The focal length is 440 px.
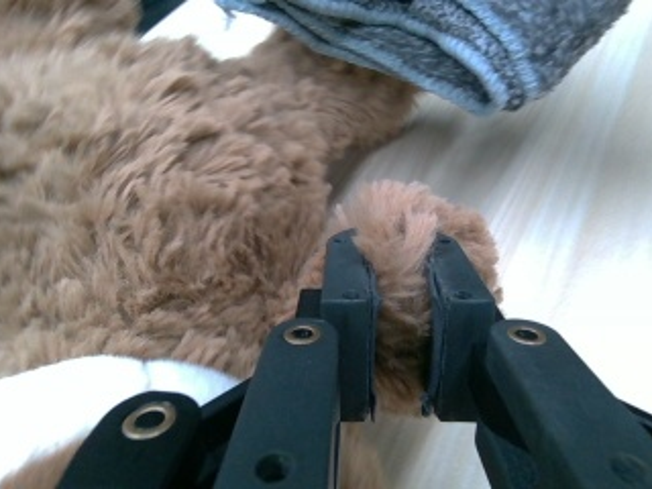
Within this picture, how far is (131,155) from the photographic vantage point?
14.5 cm

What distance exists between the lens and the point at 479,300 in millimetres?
76

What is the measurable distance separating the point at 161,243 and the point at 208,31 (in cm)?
34.5

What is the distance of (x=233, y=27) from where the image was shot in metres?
0.398

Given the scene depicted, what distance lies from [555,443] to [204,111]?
0.505 feet

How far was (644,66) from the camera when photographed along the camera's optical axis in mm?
235

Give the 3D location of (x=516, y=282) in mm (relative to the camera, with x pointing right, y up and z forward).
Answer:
(80, -16, 181)

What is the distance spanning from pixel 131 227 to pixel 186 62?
83 mm

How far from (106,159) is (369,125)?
128mm

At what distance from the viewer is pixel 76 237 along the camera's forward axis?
12.5cm

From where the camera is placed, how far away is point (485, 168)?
0.222 m

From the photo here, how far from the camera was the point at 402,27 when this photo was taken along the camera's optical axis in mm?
162

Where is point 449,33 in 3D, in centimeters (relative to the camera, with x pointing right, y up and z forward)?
(4.4, 7.5, 15.3)

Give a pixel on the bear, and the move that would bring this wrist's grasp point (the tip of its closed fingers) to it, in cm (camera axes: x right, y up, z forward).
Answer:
(125, 184), offset (-7.6, 2.6, 2.3)

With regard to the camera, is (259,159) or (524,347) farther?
(259,159)

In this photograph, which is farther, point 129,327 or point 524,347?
point 129,327

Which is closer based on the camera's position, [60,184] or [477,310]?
[477,310]

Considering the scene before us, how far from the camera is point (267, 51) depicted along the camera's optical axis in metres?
0.201
